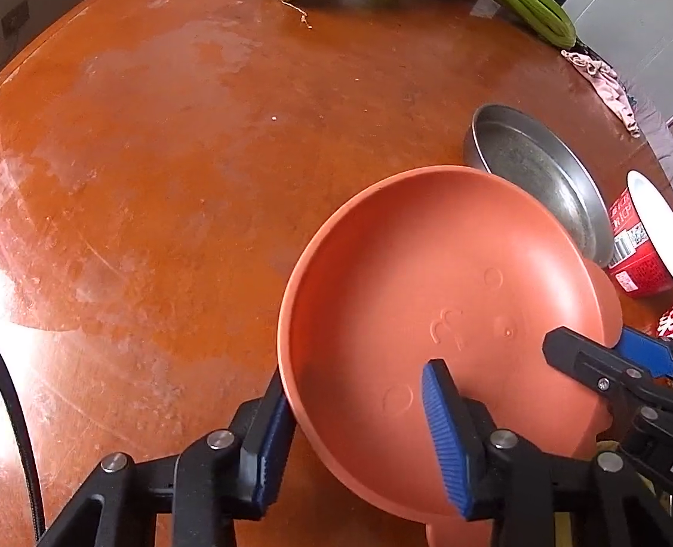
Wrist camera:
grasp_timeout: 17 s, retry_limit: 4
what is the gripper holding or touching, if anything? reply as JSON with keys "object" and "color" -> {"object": "bowl", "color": "orange-pink"}
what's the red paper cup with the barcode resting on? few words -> the brown tabletop
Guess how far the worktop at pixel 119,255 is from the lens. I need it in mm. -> around 129 mm
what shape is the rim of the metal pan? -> round
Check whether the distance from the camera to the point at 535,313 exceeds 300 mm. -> no
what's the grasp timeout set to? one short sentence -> The grasp timeout is set to 17 s.
